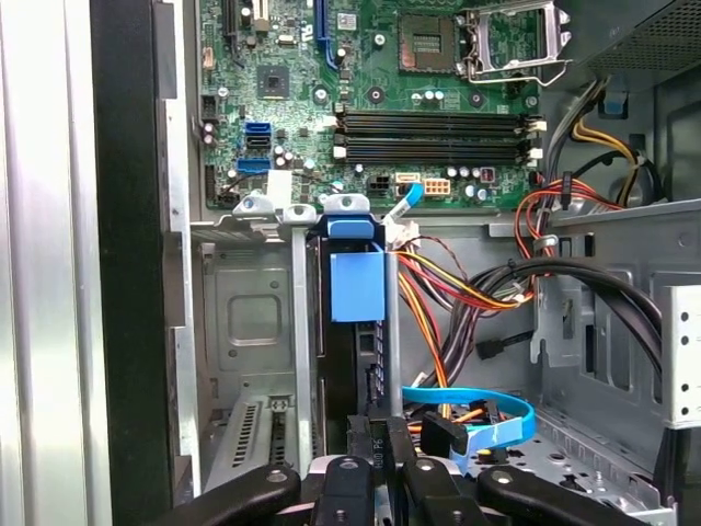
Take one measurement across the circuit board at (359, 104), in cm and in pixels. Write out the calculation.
Physical span ≈ 24.5 cm
Endpoints: (202, 104), (537, 104)
Span in the image = 537 - 202 = 335 px
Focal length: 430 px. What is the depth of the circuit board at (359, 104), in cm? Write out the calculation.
Depth = focal length × physical span / span in the image = 430 × 24.5 / 335 = 31.4 cm
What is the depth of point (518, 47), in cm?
32.2
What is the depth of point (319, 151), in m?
0.30
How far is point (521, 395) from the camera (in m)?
0.35
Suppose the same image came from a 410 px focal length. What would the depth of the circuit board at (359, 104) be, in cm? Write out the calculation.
Depth = focal length × physical span / span in the image = 410 × 24.5 / 335 = 30.0 cm
